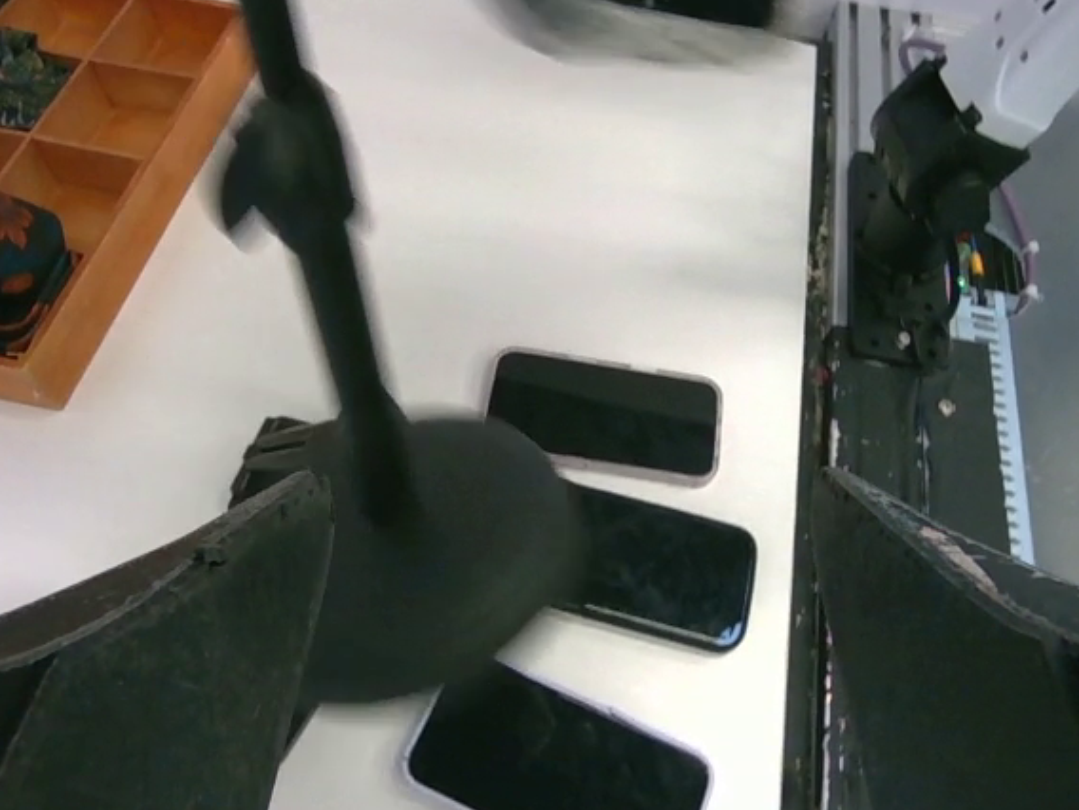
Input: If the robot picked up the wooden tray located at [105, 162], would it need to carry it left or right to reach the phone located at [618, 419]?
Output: right
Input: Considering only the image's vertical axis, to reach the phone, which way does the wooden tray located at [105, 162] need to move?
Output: down
